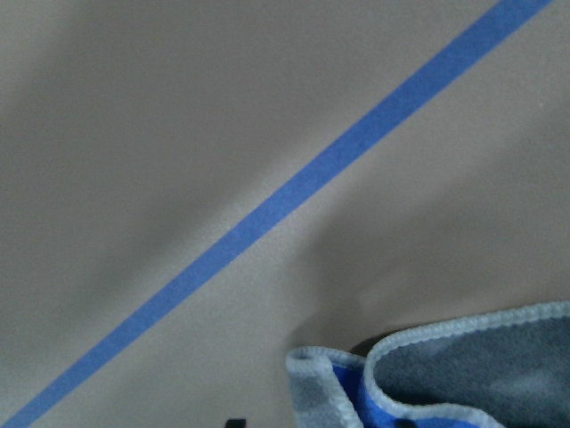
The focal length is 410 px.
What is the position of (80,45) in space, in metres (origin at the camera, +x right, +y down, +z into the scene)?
(-0.078, -0.064, 0.156)

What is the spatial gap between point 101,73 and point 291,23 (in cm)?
7.6

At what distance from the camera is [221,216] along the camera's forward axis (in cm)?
16.5

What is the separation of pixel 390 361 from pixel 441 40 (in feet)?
0.385

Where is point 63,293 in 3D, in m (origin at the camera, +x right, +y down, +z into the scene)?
(-0.106, 0.039, 0.195)

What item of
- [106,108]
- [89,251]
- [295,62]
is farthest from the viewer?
[89,251]

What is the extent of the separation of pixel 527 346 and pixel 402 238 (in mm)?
60

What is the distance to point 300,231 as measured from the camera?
16.0cm

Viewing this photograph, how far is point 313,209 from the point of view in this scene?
0.512ft

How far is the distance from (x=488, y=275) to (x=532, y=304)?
1.9cm

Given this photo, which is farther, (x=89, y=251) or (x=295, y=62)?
(x=89, y=251)

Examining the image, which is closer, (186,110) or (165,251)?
(186,110)

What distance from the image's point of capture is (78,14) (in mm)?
153

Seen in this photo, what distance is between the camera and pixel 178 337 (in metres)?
0.188

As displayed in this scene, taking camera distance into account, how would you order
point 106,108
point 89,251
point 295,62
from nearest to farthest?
point 295,62
point 106,108
point 89,251

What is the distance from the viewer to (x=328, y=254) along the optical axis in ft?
0.525

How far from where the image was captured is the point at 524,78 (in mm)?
128

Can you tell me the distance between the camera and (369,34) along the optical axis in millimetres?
134

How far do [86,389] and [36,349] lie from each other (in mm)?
33

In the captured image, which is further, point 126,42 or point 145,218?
point 145,218

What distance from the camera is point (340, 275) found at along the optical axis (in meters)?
0.162

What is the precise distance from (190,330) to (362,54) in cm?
13.5

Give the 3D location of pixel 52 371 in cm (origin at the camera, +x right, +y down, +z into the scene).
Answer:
(-12.1, 8.2, 21.3)
